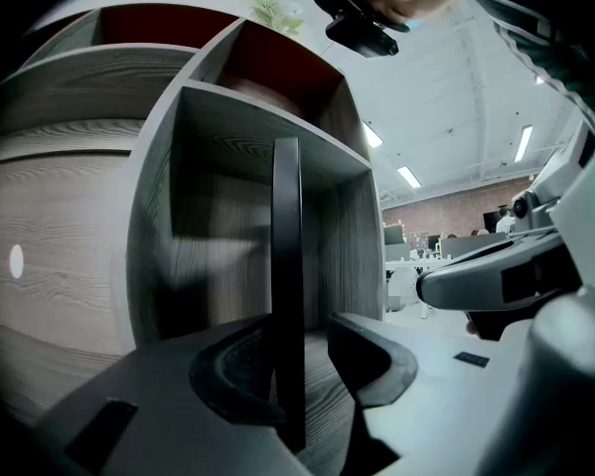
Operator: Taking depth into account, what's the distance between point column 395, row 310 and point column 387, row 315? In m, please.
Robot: around 0.38 m
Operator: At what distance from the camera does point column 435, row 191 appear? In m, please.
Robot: around 4.40 m
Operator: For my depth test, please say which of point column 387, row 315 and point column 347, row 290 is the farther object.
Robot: point column 387, row 315
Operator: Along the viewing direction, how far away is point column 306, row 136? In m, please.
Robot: around 0.16 m
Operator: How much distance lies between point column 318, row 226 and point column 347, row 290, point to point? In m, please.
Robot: around 0.14 m
